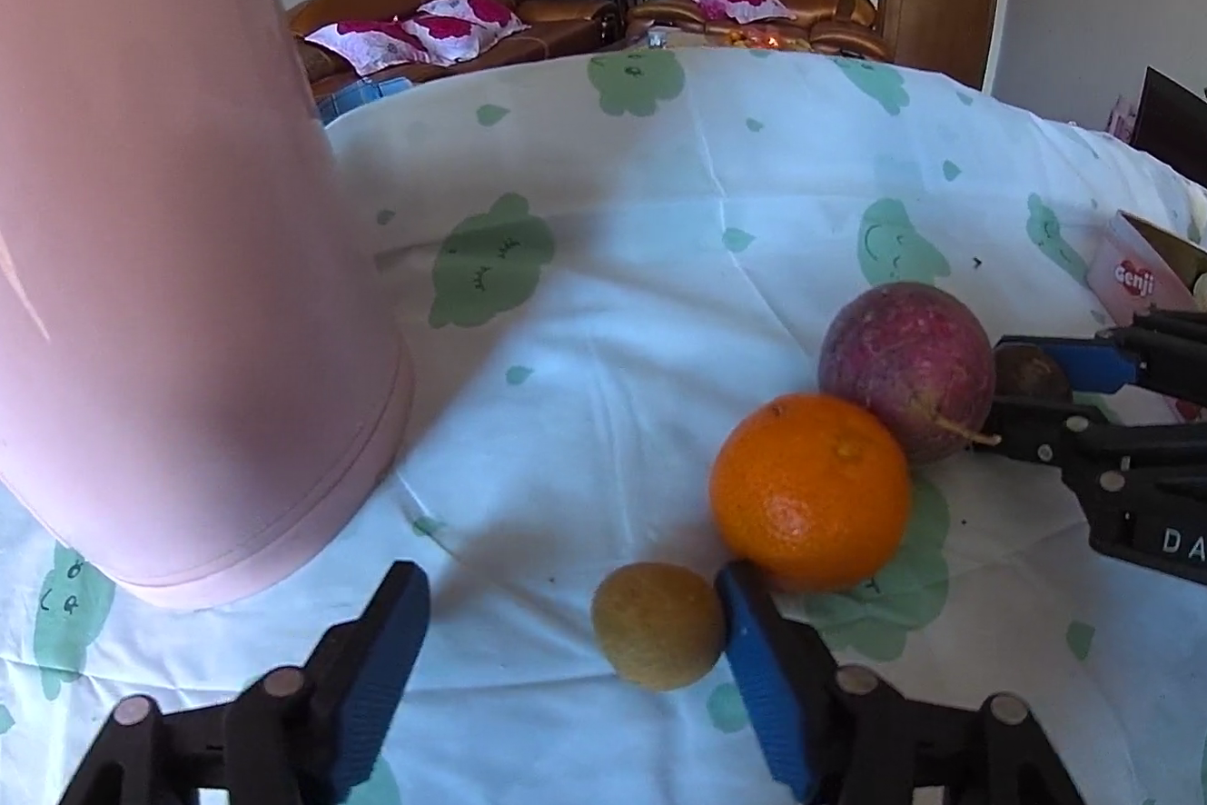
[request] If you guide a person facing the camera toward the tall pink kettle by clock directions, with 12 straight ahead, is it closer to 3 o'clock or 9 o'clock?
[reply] 3 o'clock
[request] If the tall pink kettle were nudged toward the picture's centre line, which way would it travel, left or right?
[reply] right
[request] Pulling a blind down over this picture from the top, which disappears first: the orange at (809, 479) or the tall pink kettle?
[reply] the tall pink kettle
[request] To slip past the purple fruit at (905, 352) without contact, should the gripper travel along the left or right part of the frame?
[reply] left
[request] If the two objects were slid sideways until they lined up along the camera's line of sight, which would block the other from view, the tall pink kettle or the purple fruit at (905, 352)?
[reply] the tall pink kettle
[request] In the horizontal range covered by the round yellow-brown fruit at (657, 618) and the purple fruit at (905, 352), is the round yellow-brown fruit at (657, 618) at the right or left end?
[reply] left
